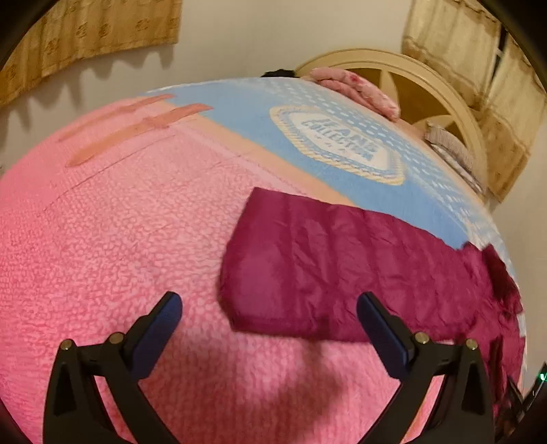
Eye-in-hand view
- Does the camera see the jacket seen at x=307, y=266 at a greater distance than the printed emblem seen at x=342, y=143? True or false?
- False.
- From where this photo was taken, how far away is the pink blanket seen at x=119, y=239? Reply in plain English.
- The distance between the camera and the pink blanket seen at x=119, y=239 comes out to 129 mm.
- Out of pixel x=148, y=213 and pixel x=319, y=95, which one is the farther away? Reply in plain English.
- For pixel x=148, y=213 versus pixel x=319, y=95, the deeper object is pixel x=319, y=95.
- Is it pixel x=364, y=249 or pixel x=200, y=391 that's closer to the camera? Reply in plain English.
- Comparing how far pixel x=364, y=249 and pixel x=200, y=391 are from the camera, the nearer is pixel x=200, y=391.
